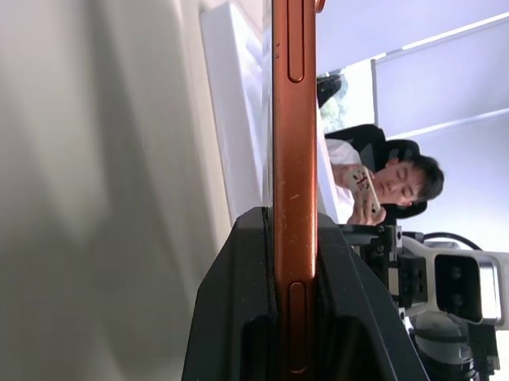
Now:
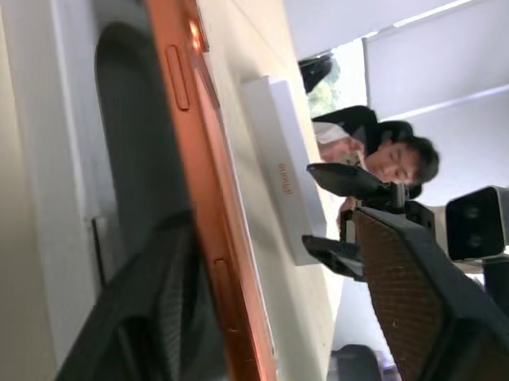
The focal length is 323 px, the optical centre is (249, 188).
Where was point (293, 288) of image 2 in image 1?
hidden
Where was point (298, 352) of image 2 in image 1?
hidden
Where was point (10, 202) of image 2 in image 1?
[179, 199]
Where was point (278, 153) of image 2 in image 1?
hidden
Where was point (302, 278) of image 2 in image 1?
hidden
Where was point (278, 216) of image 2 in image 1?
hidden
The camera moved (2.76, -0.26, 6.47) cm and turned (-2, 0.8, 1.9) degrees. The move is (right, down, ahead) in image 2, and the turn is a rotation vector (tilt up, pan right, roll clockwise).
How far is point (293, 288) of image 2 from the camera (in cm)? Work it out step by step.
In image 1: hidden, so can't triangulate
Estimated depth ~ 30.4 cm
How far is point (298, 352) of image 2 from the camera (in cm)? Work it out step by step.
In image 1: hidden, so can't triangulate
Estimated depth ~ 27.6 cm
